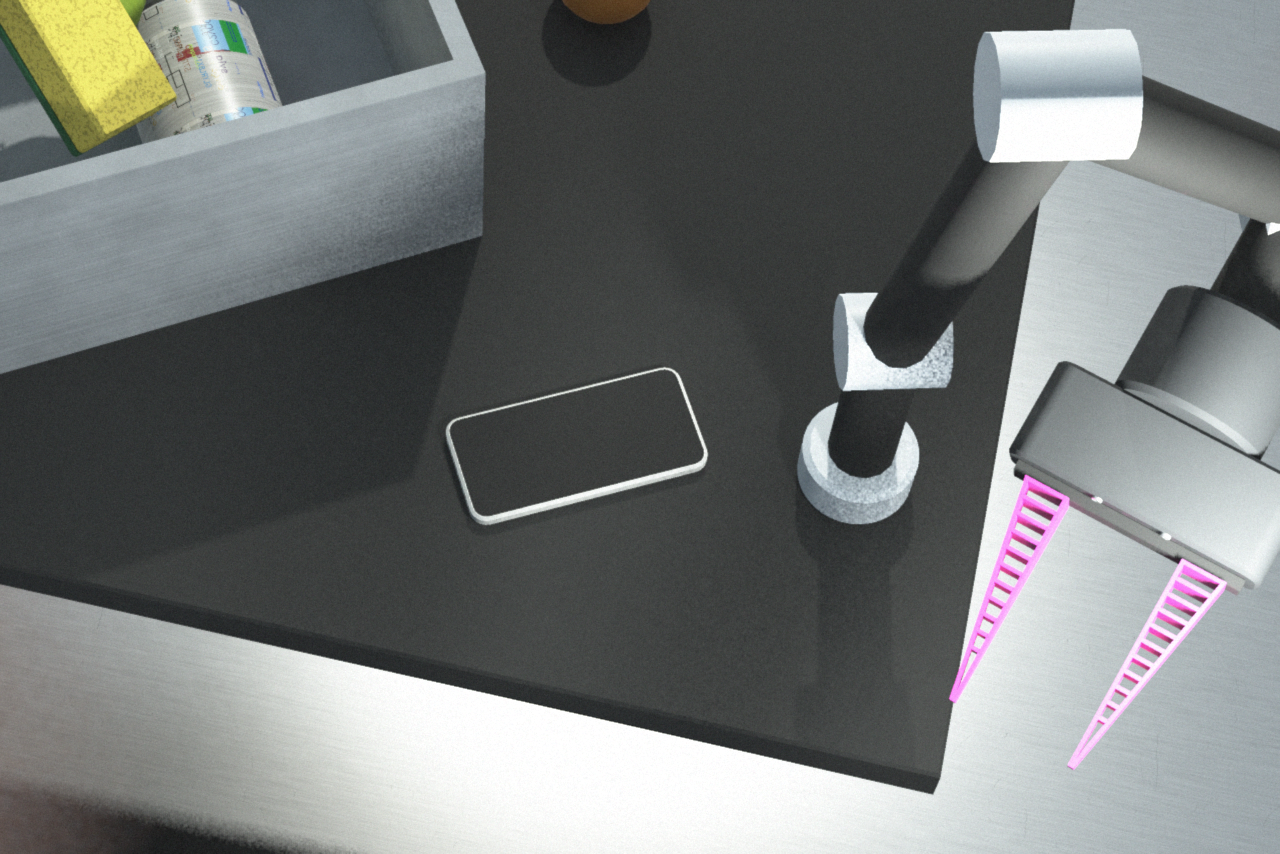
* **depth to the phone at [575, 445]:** 1.59 metres
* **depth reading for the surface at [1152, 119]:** 1.10 metres
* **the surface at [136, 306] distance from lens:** 1.59 metres
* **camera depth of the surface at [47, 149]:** 1.67 metres
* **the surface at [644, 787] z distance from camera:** 2.28 metres
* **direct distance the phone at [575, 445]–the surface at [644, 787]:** 0.75 metres
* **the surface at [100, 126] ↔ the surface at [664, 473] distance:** 0.38 metres
